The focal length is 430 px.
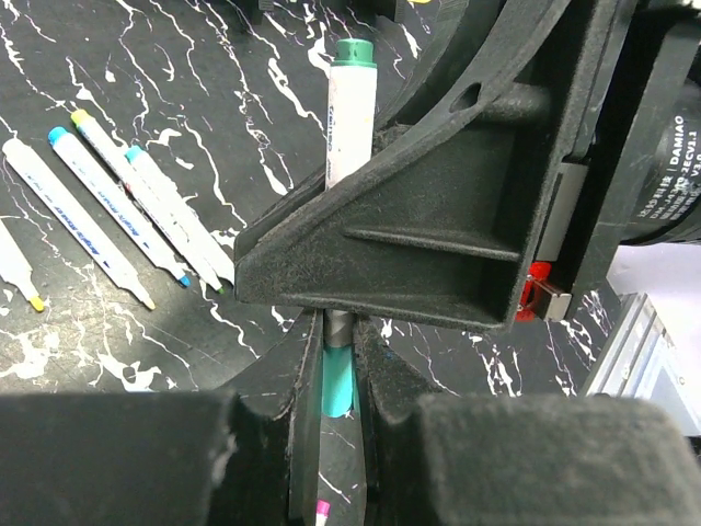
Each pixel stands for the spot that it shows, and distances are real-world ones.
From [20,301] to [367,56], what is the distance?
0.208 meters

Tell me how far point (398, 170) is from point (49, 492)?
9.7cm

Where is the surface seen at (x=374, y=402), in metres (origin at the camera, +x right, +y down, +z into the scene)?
(0.005, 0.023, 0.073)

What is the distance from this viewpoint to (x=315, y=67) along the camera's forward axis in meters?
0.359

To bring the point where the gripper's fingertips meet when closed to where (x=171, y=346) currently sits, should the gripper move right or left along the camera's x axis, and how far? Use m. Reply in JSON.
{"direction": "left", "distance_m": 0.097}

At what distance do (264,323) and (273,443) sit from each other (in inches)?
9.23

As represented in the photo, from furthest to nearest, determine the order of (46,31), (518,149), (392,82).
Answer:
(392,82)
(46,31)
(518,149)

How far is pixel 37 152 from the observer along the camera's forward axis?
0.766 feet

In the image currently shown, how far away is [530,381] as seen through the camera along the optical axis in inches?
16.26

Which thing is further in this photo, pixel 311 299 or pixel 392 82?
pixel 392 82

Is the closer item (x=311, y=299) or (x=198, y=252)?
(x=311, y=299)

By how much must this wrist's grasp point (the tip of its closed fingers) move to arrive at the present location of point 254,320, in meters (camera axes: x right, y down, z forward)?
(-0.055, 0.016, 0.129)

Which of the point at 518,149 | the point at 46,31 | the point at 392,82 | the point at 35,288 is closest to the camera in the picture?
the point at 518,149

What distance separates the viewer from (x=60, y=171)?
0.779 ft

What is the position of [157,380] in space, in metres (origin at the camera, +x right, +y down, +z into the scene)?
(-0.104, 0.064, 0.239)

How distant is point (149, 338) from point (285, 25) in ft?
0.886

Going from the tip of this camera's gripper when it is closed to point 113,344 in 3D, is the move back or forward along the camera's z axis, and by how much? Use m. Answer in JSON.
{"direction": "forward", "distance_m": 0.082}

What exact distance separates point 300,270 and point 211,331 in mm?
161

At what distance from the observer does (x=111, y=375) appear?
22.8 centimetres

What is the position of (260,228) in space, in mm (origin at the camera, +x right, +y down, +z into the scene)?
(-26, -12, 135)

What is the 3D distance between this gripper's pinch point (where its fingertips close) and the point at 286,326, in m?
0.146

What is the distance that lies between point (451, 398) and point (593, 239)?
0.102m

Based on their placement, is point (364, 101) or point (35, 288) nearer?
point (364, 101)

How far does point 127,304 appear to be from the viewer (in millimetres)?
240

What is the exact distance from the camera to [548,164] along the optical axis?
0.350ft

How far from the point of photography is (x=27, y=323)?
213 mm

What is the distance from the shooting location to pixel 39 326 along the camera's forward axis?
21.6 centimetres
